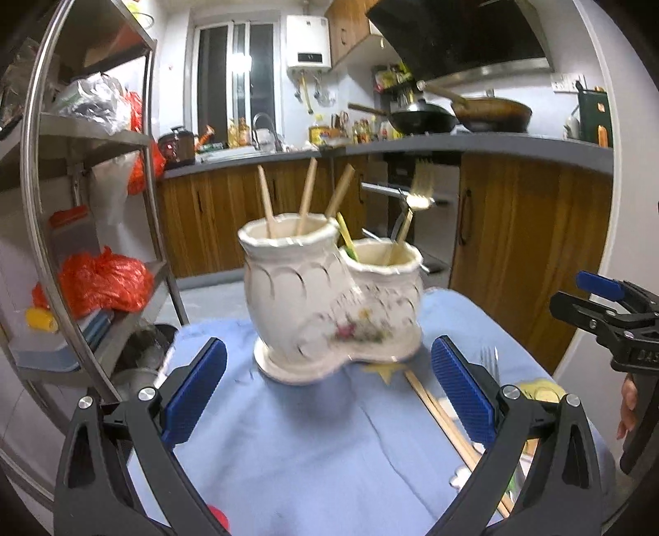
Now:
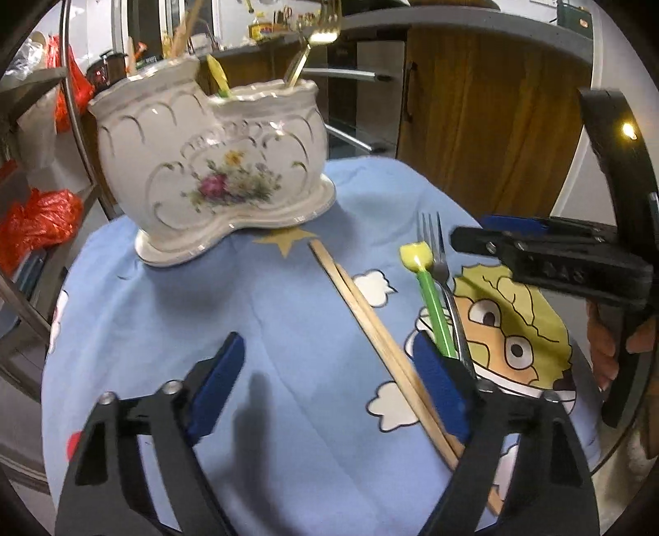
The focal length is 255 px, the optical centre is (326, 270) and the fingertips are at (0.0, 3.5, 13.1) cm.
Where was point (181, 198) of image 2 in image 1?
[322, 339]
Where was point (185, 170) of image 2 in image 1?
[331, 320]
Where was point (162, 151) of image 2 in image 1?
[318, 304]
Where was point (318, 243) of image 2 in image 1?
[411, 374]
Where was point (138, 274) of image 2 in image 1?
[258, 383]
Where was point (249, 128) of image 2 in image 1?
[380, 294]
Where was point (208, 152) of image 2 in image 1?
[347, 306]
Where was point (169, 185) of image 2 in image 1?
[317, 329]
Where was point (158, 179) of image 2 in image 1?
[310, 324]
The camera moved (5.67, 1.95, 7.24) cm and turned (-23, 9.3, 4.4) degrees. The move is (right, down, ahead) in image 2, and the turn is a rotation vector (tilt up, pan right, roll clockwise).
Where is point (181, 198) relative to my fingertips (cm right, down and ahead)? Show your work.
In image 1: (322, 339)
Lens distortion: too large to triangulate
Depth by eye ≈ 14.1 cm
Right of the camera ≈ -9.4 cm
Down from the camera ≈ -4.7 cm
Offset = (right, down, depth) − fingertips = (-9.4, -4.7, 14.1) − (0.0, 3.5, 13.1) = (-9.4, -8.2, 1.0) cm
Between the fingers? no
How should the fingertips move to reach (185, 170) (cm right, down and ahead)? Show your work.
In image 1: (331, 320)
Lens distortion: too large to triangulate
Depth by eye ≈ 13.0 cm
Right of the camera ≈ -8.7 cm
Down from the camera ≈ -6.2 cm
Offset = (right, down, depth) − fingertips = (-8.7, -6.2, 13.0) − (0.0, 3.5, 13.1) = (-8.7, -9.7, -0.1) cm
Between the fingers? no
